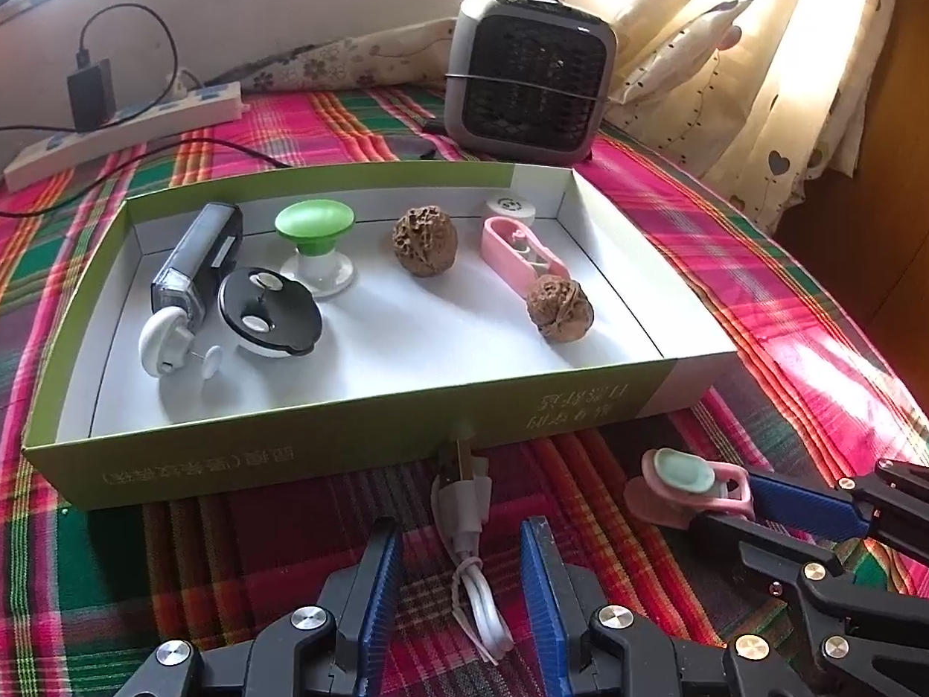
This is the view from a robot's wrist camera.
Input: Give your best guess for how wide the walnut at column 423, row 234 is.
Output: 2.8 centimetres.
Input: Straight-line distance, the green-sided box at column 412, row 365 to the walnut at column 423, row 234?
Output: 6.0 centimetres.
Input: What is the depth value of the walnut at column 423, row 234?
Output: 18.2 centimetres.
